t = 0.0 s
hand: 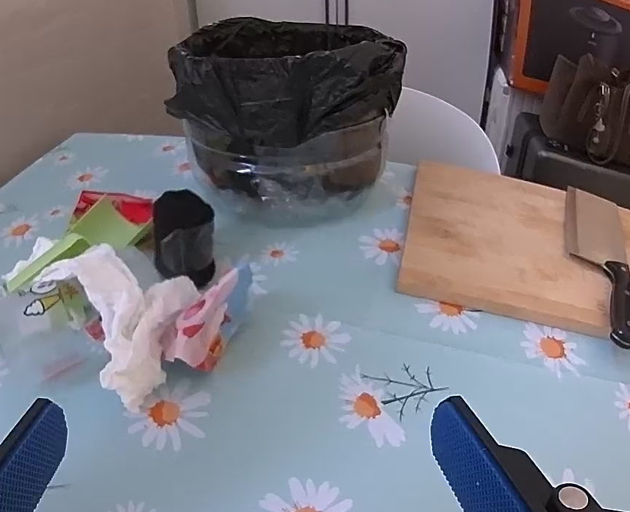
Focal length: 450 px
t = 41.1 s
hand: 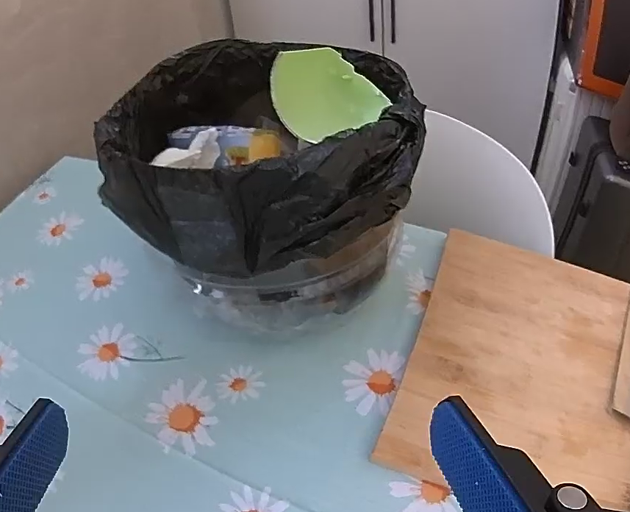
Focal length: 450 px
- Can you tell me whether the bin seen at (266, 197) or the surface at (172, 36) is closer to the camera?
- It looks like the bin seen at (266, 197) is nearer.
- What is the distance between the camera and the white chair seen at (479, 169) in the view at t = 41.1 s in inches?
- Close to 19.6 inches.
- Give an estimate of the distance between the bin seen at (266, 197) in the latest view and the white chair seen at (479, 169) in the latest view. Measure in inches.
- roughly 13.5 inches
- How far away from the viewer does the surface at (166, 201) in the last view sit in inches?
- Close to 10.5 inches.
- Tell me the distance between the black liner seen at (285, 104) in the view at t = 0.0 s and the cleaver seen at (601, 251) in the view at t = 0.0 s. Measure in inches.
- It comes to 14.9 inches.
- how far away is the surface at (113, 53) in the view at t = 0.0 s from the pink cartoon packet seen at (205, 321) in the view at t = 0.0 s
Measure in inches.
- That's roughly 31.1 inches.
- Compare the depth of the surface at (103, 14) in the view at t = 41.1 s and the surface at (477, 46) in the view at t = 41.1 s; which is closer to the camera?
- Going with the surface at (103, 14) in the view at t = 41.1 s.
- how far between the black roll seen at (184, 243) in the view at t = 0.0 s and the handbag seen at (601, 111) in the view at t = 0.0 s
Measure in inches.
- I get 38.0 inches.
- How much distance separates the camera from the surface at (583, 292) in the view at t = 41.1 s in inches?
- Close to 15.4 inches.
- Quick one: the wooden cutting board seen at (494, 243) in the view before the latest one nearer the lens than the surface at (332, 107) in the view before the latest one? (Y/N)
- N
